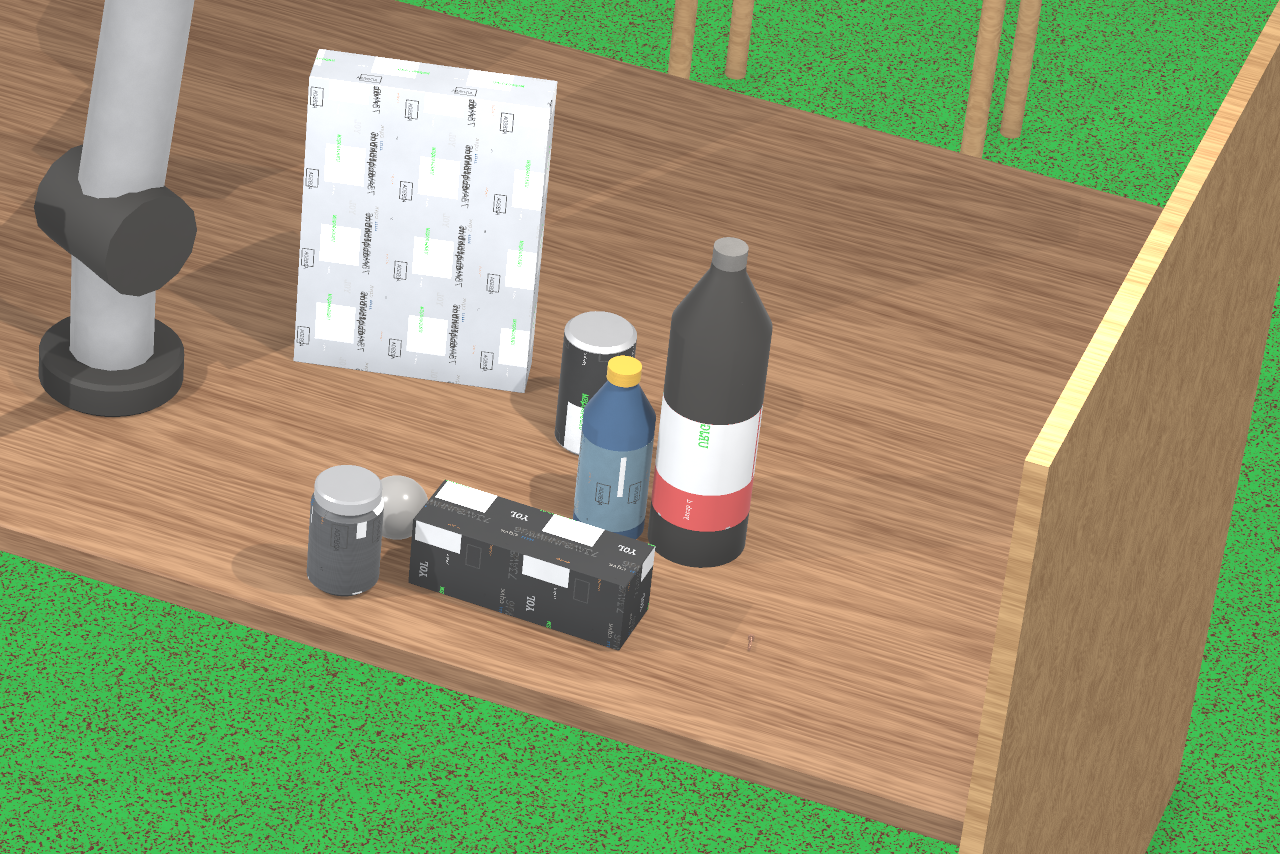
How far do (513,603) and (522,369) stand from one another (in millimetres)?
342

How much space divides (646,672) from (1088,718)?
1.591ft

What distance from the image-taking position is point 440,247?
4.19 metres

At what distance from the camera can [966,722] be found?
12.872 ft

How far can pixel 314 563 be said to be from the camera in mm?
3977

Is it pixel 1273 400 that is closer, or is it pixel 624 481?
pixel 624 481

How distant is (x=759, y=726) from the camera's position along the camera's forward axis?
3.89 meters

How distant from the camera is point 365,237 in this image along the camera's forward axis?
4.19 m

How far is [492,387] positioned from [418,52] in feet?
2.00

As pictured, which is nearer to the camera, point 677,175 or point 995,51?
point 677,175

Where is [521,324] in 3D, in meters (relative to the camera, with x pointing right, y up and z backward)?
(-0.109, 0.094, -4.224)

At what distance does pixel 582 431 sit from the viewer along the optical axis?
4.05 metres

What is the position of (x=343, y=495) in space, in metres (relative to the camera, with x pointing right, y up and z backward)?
(-0.254, -0.059, -3.937)

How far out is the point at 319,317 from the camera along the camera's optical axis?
4.25 metres

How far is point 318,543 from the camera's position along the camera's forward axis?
396.1 centimetres

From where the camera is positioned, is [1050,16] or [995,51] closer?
[995,51]

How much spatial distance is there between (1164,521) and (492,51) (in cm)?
92.2
